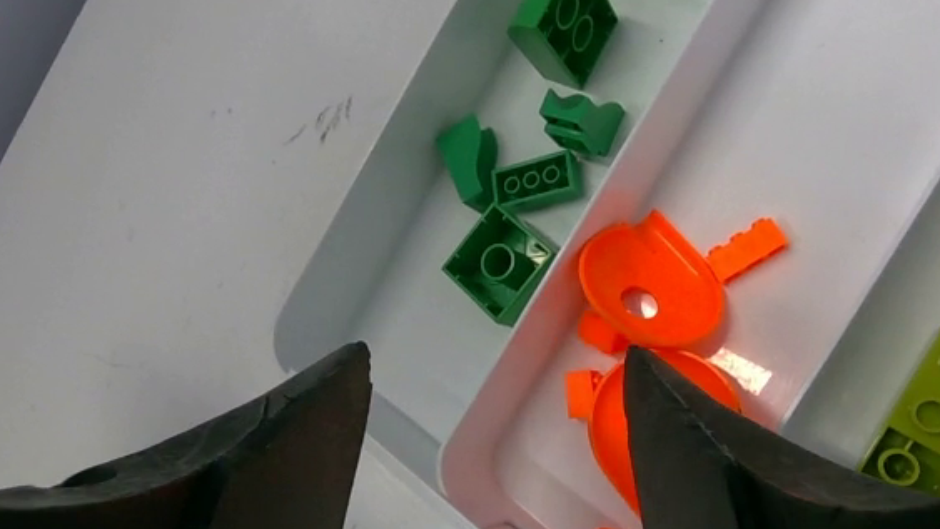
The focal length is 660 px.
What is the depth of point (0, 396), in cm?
38.3
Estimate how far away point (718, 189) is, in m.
0.223
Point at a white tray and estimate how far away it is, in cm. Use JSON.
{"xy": [895, 24], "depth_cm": 20.8}
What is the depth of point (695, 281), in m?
0.214
